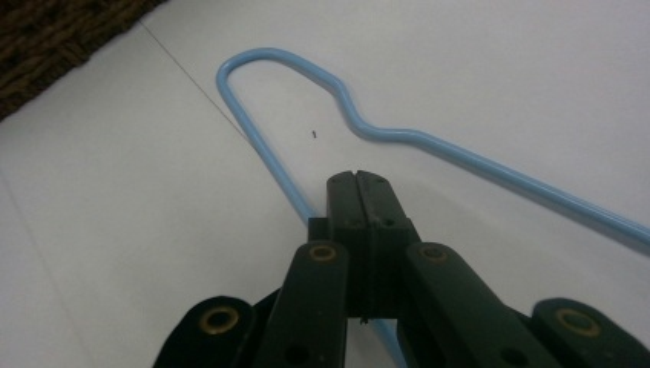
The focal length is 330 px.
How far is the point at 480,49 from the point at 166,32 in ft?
0.471

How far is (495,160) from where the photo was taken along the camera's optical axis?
0.386ft

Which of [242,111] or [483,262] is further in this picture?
[242,111]

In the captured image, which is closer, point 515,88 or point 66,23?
point 515,88

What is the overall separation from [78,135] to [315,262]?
5.60 inches

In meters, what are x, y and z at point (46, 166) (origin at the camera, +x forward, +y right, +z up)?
(0.145, -0.122, 0.007)

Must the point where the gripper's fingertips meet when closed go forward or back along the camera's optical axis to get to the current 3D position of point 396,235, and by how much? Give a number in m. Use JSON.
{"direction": "back", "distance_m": 0.040}

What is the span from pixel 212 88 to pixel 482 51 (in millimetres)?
114

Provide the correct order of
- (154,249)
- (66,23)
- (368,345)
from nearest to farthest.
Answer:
(368,345) < (154,249) < (66,23)

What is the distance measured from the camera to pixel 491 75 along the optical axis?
129 millimetres

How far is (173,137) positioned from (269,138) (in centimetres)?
4.2

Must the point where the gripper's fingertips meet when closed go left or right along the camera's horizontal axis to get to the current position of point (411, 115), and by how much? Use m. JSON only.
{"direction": "right", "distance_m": 0.025}

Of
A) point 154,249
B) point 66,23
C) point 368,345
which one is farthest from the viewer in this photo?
point 66,23

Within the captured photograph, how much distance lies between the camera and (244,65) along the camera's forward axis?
148 millimetres

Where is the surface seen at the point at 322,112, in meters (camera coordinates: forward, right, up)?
(0.134, -0.001, 0.028)

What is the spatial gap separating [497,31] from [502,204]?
7.3 cm

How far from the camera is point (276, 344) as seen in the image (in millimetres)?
46

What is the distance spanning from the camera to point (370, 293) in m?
0.073

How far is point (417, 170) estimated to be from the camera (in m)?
0.121

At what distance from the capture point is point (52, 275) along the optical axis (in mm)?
128

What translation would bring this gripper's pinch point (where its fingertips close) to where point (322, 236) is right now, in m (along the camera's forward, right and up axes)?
(-0.032, -0.009, -0.006)

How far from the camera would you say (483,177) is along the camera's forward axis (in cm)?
11.6

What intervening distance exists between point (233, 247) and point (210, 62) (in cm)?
8.6

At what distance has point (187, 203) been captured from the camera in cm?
13.0

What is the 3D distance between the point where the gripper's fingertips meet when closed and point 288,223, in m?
0.025

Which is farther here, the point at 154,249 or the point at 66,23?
the point at 66,23

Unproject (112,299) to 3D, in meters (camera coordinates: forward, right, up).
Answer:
(0.121, -0.078, -0.043)
